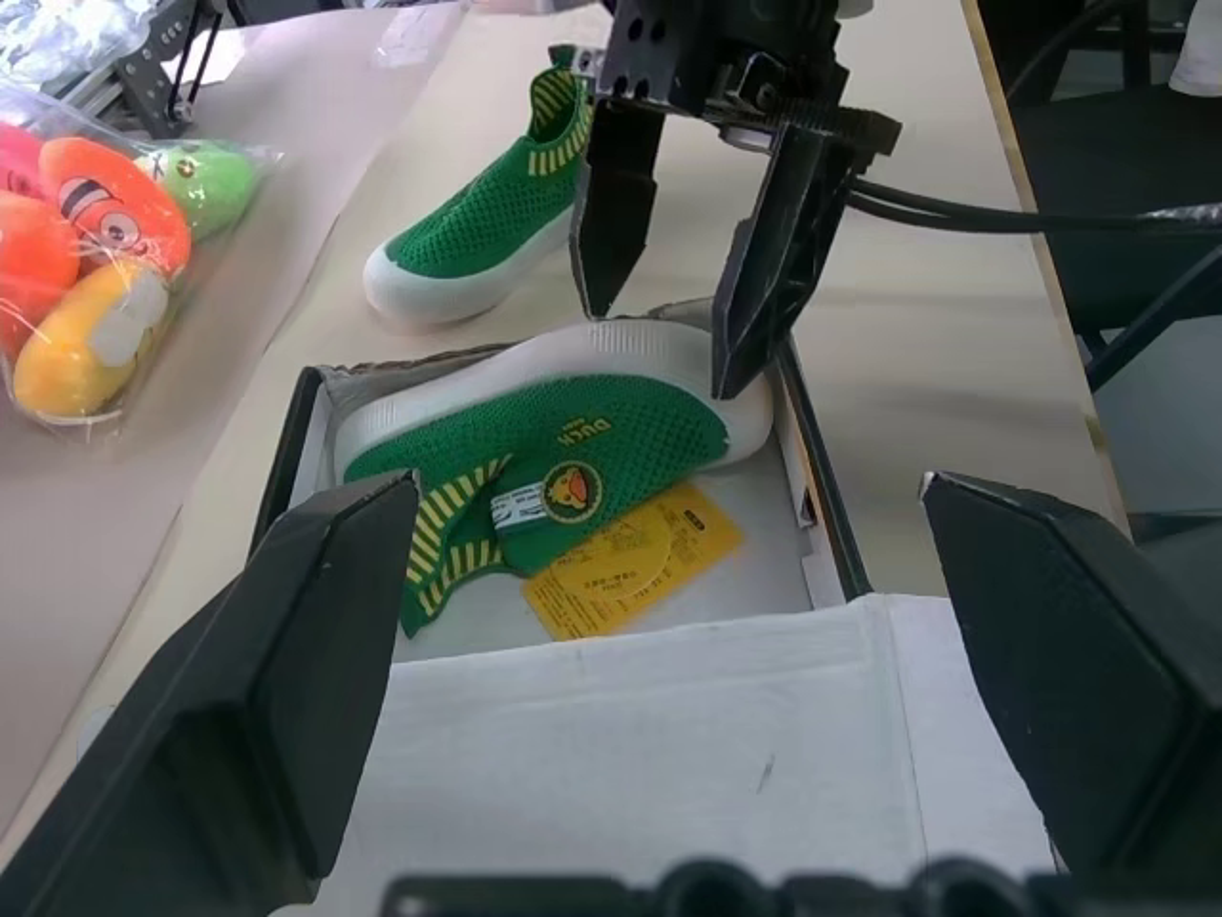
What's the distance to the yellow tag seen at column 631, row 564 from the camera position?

26.6 cm

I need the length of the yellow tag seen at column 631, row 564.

7.4 cm

